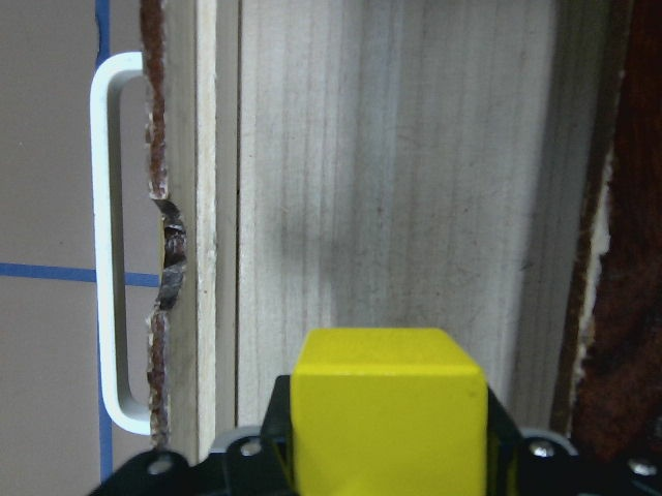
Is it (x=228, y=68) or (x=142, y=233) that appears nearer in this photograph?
(x=228, y=68)

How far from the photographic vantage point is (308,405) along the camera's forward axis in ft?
0.417

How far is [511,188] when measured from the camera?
9.26 inches

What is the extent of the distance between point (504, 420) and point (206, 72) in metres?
0.165

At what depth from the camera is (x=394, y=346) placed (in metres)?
0.147

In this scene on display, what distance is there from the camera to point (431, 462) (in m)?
0.127

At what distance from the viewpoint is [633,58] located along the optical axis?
0.473 feet

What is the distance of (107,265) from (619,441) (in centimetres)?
21.2

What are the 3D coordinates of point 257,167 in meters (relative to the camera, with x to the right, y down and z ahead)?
(-0.041, -0.039, 0.237)

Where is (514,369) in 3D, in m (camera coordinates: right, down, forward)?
(0.091, 0.064, 0.252)

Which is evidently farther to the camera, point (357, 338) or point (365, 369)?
point (357, 338)

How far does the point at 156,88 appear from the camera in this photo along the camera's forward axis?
16.5 centimetres

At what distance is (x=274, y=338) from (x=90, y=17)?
265 millimetres

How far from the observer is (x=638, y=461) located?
3.82 inches

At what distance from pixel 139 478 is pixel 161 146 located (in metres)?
0.112

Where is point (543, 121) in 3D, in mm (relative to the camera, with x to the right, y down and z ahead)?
(97, -60, 230)

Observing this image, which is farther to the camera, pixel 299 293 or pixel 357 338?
pixel 299 293

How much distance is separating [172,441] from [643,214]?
188 mm

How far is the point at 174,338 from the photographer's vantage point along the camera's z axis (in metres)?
0.186

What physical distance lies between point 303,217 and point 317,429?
5.15 inches

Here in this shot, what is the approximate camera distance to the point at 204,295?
20.9cm

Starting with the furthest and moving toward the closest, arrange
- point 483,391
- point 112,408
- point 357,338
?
point 112,408 > point 357,338 > point 483,391

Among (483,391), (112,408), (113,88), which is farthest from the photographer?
(112,408)
